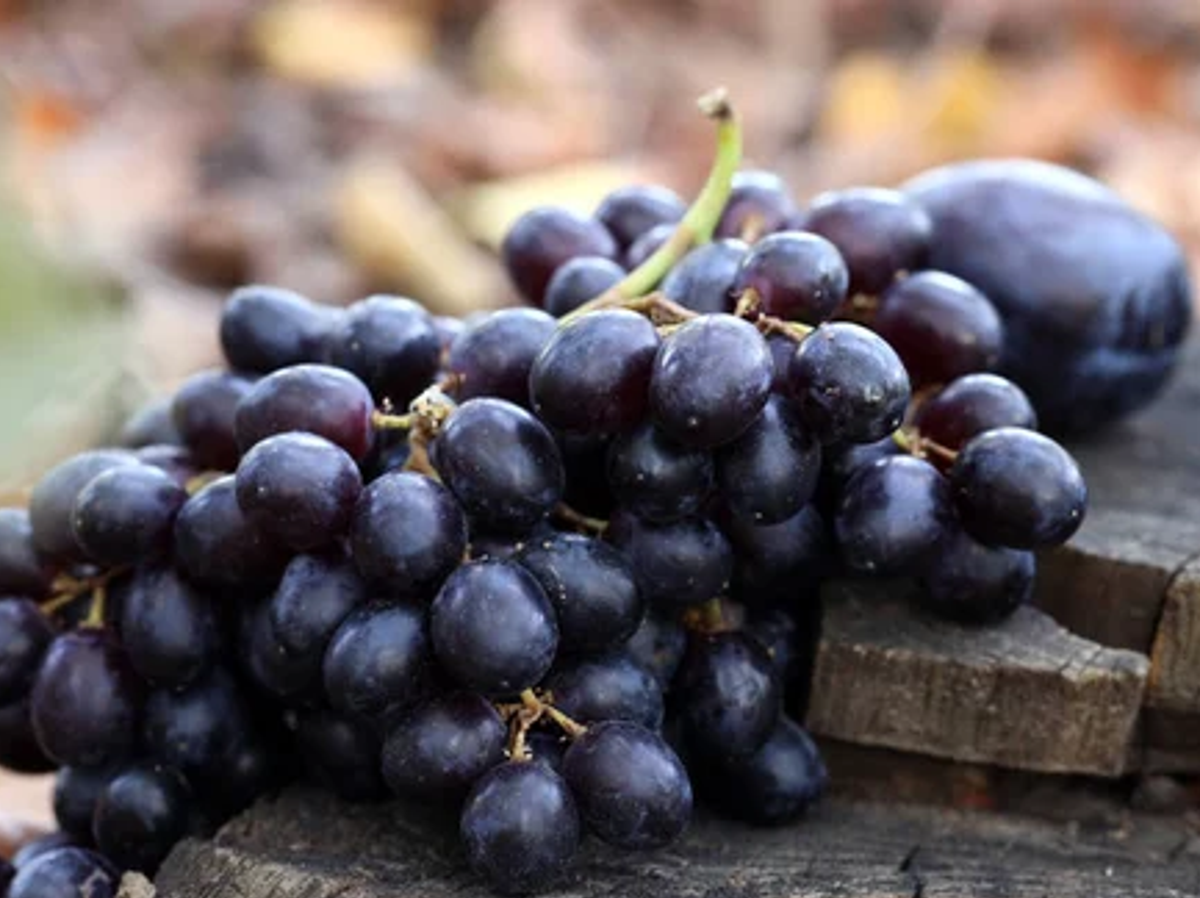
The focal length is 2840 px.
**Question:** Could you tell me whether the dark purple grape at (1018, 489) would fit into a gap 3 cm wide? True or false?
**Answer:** true

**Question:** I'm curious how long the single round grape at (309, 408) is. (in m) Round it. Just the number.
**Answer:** 0.02

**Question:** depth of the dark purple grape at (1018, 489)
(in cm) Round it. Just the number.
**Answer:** 46

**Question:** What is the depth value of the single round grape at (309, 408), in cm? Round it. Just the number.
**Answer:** 46

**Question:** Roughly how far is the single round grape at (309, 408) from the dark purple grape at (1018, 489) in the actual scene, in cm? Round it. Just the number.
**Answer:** 12

